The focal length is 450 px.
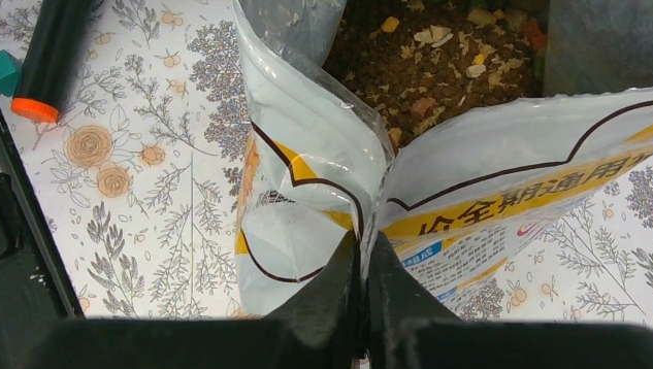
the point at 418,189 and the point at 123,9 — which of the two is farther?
the point at 123,9

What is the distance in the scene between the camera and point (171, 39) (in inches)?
17.29

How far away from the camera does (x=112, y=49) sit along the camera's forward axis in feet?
1.433

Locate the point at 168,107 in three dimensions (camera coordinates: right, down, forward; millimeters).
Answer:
(-143, -70, 421)

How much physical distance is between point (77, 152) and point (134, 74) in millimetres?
86

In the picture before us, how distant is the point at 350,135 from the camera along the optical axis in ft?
0.385

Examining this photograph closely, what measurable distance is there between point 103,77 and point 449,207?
390 mm

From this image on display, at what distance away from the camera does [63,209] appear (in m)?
0.397

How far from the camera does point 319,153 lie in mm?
126

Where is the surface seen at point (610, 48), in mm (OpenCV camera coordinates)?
(122, -59, 181)

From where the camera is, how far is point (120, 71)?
0.431 metres

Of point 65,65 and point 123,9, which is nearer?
point 65,65

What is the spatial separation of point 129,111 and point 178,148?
0.059 meters

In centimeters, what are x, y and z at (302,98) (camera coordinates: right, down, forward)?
(-0.6, -2.2, 11.7)

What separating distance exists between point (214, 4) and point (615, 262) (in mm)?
451

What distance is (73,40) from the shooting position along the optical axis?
1.373 ft

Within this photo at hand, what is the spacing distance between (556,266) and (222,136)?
0.322 metres

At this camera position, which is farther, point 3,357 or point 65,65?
point 65,65

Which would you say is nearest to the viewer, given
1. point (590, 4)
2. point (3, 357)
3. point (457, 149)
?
point (457, 149)

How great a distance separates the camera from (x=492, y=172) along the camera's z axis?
133mm

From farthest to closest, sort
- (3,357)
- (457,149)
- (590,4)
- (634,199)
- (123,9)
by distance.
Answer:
(123,9) > (634,199) > (3,357) > (590,4) > (457,149)

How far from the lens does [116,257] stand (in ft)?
1.268

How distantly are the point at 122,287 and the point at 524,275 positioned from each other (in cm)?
34.1
